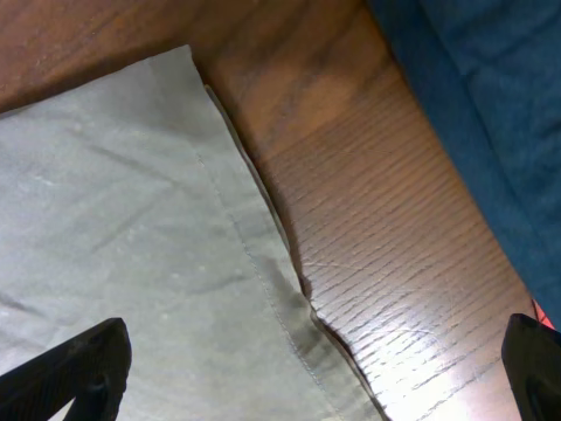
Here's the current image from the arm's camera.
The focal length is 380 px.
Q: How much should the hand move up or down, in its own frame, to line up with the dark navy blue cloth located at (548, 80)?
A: 5.5cm up
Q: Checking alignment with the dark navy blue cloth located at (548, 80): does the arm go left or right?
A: right
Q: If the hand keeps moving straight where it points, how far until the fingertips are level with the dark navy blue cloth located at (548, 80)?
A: 9.7cm
